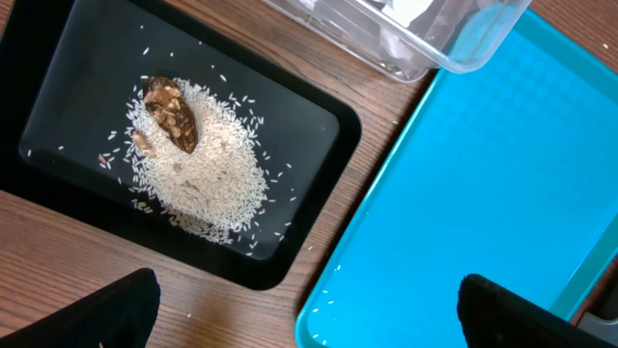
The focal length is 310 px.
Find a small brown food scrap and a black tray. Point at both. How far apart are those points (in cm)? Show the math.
Small brown food scrap: at (168, 109), depth: about 25.7 cm
Black tray: at (73, 43), depth: about 25.7 cm
Offset in the image plane: about 9.6 cm
Depth offset = 25.7 - 25.7 = 0.0 cm
Distance = sqrt(offset in the image plane^2 + depth offset^2) = sqrt(9.6^2 + 0.0^2) = 9.6 cm
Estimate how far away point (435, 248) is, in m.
0.344
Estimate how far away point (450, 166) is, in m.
0.326
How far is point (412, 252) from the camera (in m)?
0.342
